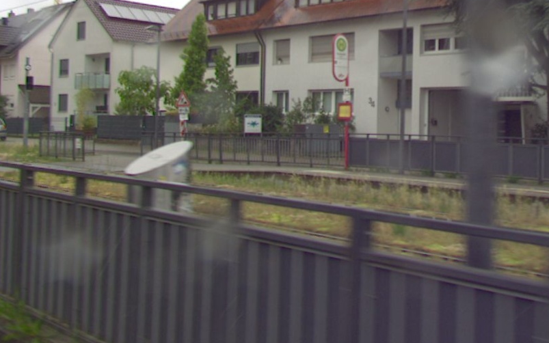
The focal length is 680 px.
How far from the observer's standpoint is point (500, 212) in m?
11.0

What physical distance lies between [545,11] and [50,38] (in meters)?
56.1

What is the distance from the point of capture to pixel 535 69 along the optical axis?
22.4 m

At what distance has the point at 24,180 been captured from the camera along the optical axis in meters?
18.0

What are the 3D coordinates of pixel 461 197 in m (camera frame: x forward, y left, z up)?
(12.02, -3.35, -0.48)

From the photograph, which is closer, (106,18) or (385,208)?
(385,208)

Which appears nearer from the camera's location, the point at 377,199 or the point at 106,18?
the point at 377,199

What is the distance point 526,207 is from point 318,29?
2538 centimetres

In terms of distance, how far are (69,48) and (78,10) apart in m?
3.20

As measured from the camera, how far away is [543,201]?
10.9m

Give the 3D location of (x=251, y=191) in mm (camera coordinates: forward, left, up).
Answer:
(14816, 451, -408)

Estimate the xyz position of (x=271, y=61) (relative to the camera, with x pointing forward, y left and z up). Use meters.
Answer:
(38.09, 0.14, 5.95)

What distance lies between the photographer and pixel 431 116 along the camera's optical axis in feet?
101

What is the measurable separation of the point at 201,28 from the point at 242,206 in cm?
2634

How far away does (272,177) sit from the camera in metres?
16.4

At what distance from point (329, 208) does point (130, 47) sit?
44910 mm

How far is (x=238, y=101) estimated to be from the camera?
41044 millimetres

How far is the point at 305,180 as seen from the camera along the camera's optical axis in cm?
1551

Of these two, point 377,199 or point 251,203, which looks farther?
point 377,199

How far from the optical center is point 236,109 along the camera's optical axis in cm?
3755

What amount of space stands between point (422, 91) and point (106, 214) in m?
21.1

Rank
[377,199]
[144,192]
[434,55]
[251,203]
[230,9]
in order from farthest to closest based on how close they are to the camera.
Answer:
1. [230,9]
2. [434,55]
3. [144,192]
4. [377,199]
5. [251,203]

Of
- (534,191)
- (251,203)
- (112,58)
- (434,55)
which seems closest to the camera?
(534,191)
